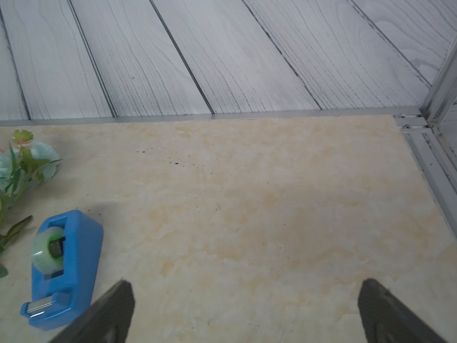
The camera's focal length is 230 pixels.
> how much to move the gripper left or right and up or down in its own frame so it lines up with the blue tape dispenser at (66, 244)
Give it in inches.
8.6 to the left, 5.2 down
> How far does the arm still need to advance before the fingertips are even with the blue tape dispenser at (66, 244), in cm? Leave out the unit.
13.2
